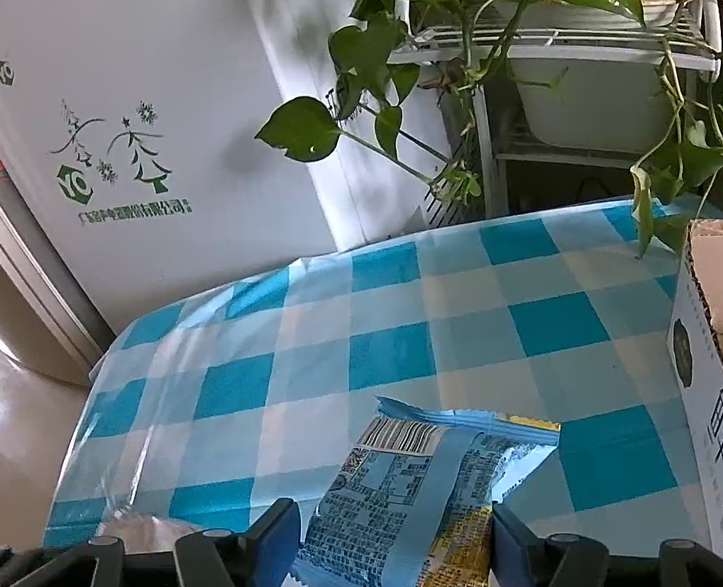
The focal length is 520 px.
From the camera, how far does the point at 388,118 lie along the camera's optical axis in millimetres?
487

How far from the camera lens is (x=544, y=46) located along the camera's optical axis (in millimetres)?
303

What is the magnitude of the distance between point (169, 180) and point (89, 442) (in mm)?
255

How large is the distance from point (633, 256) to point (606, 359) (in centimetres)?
11.9

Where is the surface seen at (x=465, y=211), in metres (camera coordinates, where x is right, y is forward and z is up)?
(0.132, 0.670, 0.108)

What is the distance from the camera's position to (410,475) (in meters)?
0.132

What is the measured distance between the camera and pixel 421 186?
0.581 meters

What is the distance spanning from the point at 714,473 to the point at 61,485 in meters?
0.408

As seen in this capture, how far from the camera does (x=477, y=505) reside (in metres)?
0.120

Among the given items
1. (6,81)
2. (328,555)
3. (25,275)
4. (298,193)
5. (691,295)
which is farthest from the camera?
(25,275)

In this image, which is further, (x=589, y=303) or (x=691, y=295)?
(x=589, y=303)

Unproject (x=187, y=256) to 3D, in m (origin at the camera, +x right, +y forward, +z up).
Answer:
(-0.189, 0.557, 0.044)

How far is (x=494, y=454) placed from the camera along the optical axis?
12.9 cm

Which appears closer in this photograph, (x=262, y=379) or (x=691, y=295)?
(x=691, y=295)

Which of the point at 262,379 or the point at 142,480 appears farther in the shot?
the point at 262,379

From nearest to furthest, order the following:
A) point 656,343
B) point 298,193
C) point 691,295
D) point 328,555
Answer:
point 328,555, point 691,295, point 656,343, point 298,193

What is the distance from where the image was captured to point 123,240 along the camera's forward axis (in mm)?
595

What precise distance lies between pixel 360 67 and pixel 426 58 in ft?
0.152

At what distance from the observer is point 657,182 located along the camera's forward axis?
32.4cm

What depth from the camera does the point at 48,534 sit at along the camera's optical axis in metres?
0.290

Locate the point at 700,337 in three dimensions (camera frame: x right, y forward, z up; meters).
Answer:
(0.161, 0.214, -0.016)

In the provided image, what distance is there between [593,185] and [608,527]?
26.27 inches

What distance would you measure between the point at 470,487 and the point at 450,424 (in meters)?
0.022
